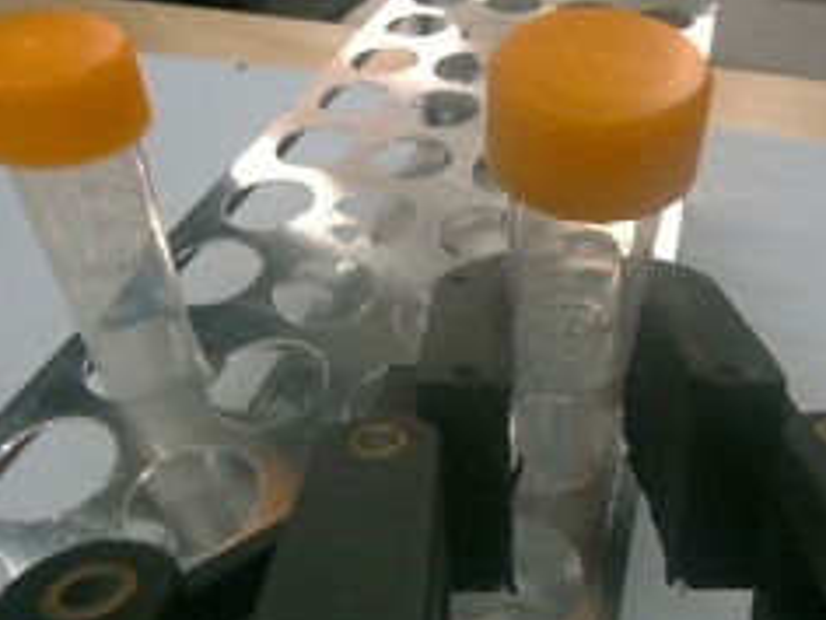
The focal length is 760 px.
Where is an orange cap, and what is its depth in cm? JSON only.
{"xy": [43, 78], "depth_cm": 8.6}
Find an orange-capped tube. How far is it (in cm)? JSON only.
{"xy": [600, 78], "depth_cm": 6.0}
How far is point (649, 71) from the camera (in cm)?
6.2
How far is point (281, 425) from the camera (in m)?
0.118
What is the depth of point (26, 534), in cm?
10.5
